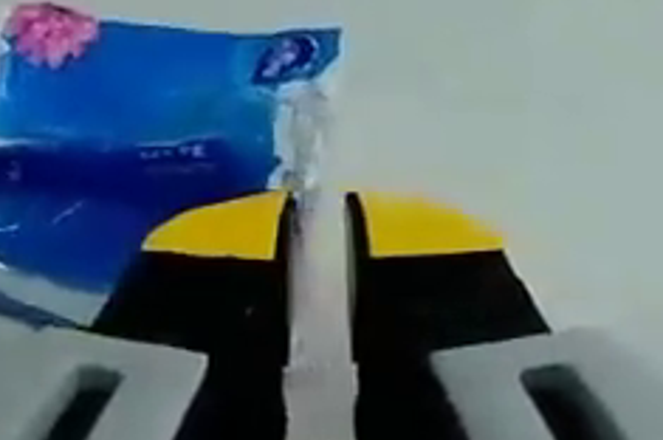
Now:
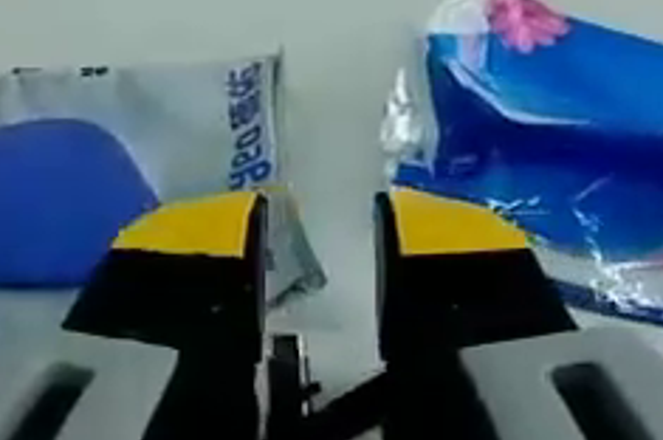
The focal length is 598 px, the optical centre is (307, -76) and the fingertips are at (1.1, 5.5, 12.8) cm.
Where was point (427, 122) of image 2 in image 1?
out of view
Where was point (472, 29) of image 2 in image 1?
out of view
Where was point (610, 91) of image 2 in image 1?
[125, 98]
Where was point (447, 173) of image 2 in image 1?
out of view
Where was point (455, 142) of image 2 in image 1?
out of view
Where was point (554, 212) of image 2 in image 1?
[24, 237]
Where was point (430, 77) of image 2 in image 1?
out of view
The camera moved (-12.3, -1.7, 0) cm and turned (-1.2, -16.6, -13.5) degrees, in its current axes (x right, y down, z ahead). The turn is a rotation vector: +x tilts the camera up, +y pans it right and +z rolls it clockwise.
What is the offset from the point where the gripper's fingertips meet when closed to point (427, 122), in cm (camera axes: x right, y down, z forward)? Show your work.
Same point in image 1: out of view, so can't triangulate
Estimated depth ≈ 18.2 cm
Right of the camera ≈ 3.9 cm
Down from the camera ≈ 6.4 cm
Offset = (right, down, depth) - fingertips = (3.9, 6.4, 18.2) - (1.1, 5.5, 12.8) = (2.8, 0.9, 5.4) cm
Would the fingertips close on that exact spot? no
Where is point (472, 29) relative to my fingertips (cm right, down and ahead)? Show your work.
Same point in image 1: out of view, so can't triangulate
Estimated depth ≈ 20.8 cm
Right of the camera ≈ 6.0 cm
Down from the camera ≈ 3.8 cm
Offset = (right, down, depth) - fingertips = (6.0, 3.8, 20.8) - (1.1, 5.5, 12.8) = (4.9, -1.7, 8.0) cm
Would the fingertips close on that exact spot? no
